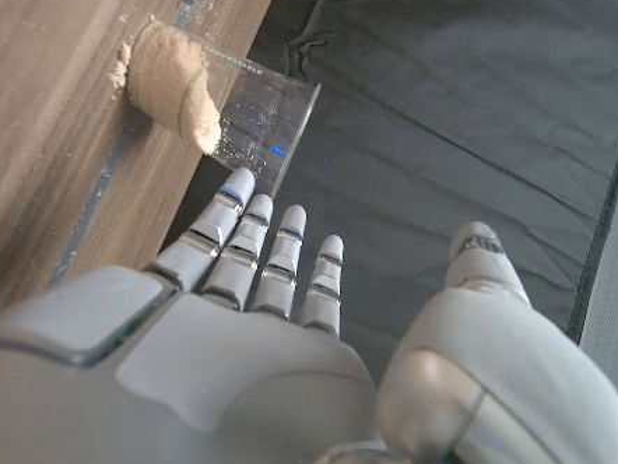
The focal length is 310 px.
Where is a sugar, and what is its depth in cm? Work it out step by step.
Pixel: (178, 90)
Opposite edges: (156, 121), (203, 51)
Apparent size = √((203 − 156)² + (121 − 51)²) = 84 px
Real size ≈ 5.8 cm
Distance = focal length × real size ÷ apparent size = 310 × 5.8 ÷ 84 = 21.4 cm
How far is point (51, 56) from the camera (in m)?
0.15
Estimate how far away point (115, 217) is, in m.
0.29
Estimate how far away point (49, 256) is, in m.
0.21
